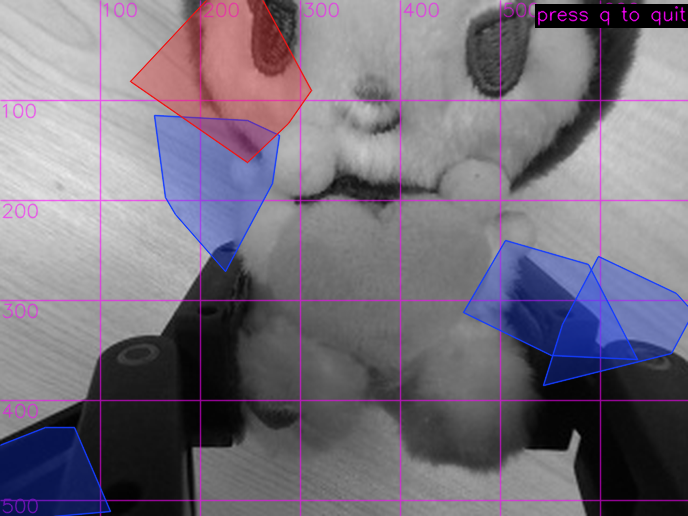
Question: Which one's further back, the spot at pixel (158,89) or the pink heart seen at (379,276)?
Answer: The spot at pixel (158,89)

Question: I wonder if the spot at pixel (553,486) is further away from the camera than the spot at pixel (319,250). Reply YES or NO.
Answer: YES

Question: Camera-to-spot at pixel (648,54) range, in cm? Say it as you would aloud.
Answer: Thirteen centimetres

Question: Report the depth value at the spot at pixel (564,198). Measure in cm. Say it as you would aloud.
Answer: Fourteen centimetres

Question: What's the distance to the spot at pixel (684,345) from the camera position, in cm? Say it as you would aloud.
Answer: Fifteen centimetres

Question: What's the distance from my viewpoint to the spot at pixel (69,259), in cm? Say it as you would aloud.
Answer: Thirteen centimetres

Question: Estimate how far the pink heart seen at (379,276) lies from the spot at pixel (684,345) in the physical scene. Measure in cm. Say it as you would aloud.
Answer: Fourteen centimetres

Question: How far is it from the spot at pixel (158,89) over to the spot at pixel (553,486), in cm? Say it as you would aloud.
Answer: Seventeen centimetres

